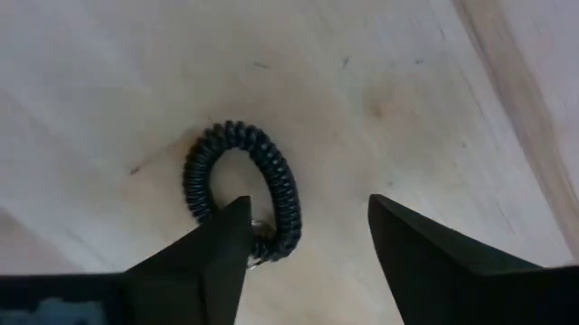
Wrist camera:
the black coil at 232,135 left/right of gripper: left
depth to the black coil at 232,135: 10 cm
